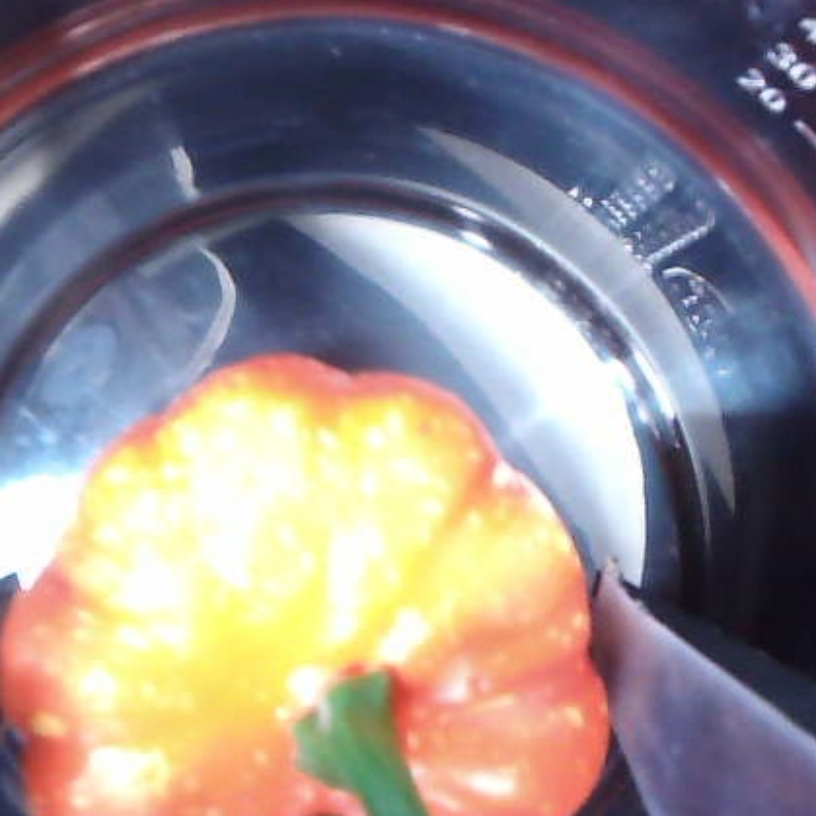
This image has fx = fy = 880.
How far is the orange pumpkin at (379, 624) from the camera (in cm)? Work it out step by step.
Real size ≈ 6.9 cm
Edge pixels: (4, 624), (589, 624)
Size in pixels = 589 - 4 = 585 px
Depth = focal length × real size / size in pixels = 880 × 6.9 / 585 = 10.4 cm
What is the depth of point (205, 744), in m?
0.099
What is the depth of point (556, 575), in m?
0.103
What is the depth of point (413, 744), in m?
0.100
